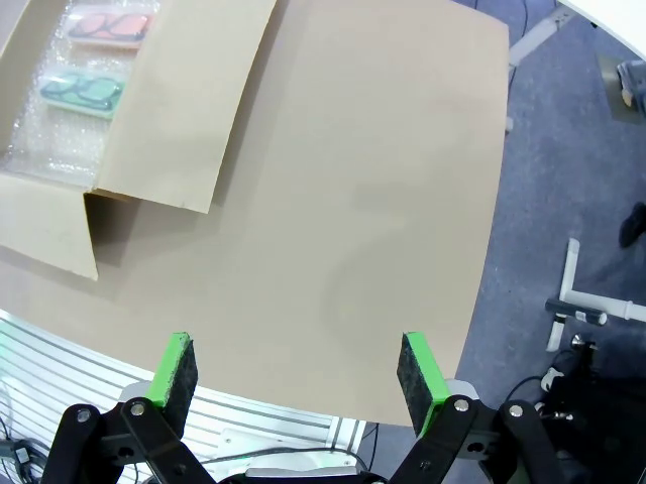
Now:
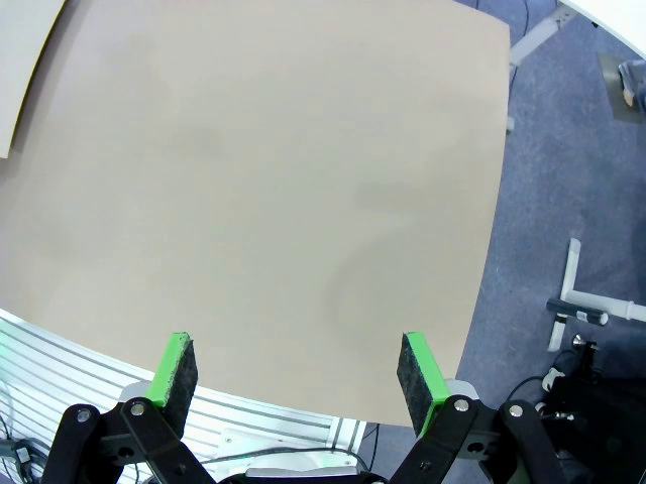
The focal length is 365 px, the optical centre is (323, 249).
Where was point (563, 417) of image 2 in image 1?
[562, 417]
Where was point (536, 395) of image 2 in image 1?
[535, 395]
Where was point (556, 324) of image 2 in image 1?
[555, 324]
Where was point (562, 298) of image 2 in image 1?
[561, 299]
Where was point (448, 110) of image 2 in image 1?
[447, 110]
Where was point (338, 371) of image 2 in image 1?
[338, 371]
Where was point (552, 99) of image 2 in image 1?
[551, 99]
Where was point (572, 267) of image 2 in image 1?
[571, 267]
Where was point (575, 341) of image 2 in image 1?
[574, 341]
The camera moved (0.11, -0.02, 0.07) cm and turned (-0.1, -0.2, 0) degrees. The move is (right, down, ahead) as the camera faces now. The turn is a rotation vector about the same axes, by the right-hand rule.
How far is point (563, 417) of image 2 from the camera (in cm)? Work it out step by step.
Match in image 1: (562, 417)
Lens distortion: too large to triangulate
Depth ≈ 112.0 cm
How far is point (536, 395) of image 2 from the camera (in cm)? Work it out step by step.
Match in image 1: (535, 395)
Lens distortion: too large to triangulate
Depth ≈ 136.5 cm
